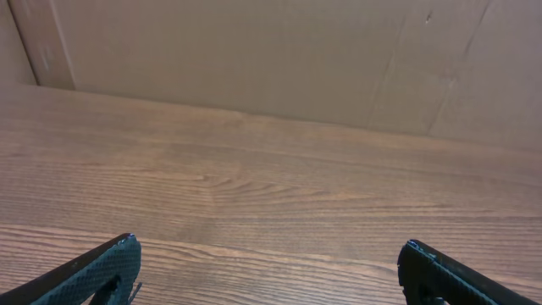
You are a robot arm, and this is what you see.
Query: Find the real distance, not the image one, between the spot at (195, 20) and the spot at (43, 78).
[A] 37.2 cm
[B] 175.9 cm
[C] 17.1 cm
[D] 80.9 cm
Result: A
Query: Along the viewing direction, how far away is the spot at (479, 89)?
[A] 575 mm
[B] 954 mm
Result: A
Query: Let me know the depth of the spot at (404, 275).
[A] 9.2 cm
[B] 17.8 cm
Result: A
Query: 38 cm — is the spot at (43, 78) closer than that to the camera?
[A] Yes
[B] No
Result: B
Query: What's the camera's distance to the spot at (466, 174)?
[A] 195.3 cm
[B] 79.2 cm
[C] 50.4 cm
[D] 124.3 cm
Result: C
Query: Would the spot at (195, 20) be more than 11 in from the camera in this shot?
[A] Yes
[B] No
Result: A
